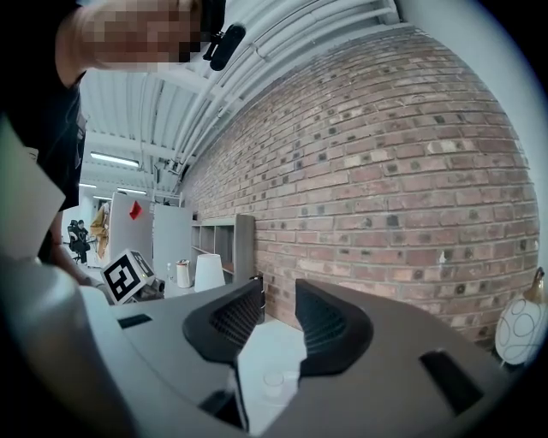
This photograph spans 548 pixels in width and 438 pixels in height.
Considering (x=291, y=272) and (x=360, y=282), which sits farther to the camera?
(x=291, y=272)

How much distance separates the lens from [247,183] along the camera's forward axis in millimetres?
886

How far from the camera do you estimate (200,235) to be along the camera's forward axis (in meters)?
1.022

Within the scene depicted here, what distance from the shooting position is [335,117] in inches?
19.20

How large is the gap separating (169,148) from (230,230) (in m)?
2.858

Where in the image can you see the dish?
[288,387]

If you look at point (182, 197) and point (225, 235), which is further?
point (182, 197)

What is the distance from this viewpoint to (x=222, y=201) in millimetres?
1127

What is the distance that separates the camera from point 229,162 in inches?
43.83

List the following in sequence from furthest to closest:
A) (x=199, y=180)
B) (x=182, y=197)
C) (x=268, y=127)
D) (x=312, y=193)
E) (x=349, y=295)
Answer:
1. (x=182, y=197)
2. (x=199, y=180)
3. (x=268, y=127)
4. (x=312, y=193)
5. (x=349, y=295)

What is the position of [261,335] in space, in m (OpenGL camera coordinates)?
(-0.070, -0.546, -0.474)

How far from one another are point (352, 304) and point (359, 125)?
2.080ft

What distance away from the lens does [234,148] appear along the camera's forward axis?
1.103 metres

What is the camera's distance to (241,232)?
709mm

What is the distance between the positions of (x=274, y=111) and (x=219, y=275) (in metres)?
1.096

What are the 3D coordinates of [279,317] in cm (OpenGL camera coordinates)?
(1.5, -53.9, -59.6)

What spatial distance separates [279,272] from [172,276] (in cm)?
104.1

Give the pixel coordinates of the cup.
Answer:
(272,378)

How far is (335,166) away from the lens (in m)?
0.486
